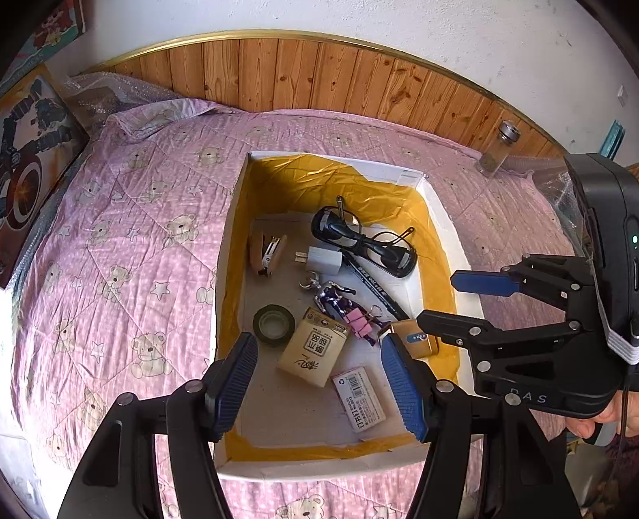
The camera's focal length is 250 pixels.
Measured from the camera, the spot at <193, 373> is 23cm away.
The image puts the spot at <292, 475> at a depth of 11cm.
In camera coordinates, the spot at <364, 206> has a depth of 35cm.
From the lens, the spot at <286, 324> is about 27cm away.
